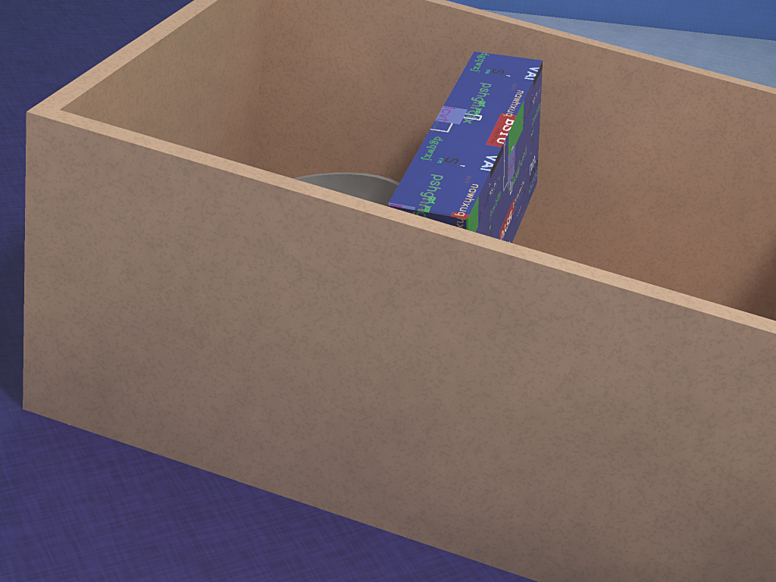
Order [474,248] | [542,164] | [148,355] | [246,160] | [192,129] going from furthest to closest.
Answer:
[246,160] > [542,164] > [192,129] > [148,355] > [474,248]

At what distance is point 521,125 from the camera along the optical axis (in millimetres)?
671

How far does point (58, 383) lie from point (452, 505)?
8.20 inches

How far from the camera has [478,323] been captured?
1.650 ft

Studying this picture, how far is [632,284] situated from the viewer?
48.0 centimetres

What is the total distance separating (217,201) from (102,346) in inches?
4.32

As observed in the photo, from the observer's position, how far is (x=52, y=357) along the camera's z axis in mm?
579

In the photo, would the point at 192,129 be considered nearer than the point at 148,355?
No

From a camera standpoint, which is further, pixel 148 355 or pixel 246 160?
pixel 246 160

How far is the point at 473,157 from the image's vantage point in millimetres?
623

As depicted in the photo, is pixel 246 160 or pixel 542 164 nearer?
pixel 542 164

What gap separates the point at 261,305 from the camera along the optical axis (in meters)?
0.529

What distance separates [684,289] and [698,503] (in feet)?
0.966

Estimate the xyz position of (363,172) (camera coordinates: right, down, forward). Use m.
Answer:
(-0.017, -0.083, 0.811)

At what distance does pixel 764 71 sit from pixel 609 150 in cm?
340.7

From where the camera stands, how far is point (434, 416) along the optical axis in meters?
0.533

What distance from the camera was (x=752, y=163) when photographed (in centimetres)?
73.4

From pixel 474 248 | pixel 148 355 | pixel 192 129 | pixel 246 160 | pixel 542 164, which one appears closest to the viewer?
pixel 474 248

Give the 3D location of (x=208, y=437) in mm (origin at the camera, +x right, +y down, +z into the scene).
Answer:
(-89, 73, 577)

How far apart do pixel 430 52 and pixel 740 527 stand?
1.235ft

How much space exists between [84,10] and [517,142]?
0.568 meters

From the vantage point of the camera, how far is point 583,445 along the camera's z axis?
51.9 cm

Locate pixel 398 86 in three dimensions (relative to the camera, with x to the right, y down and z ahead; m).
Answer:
(0.007, -0.137, 0.773)
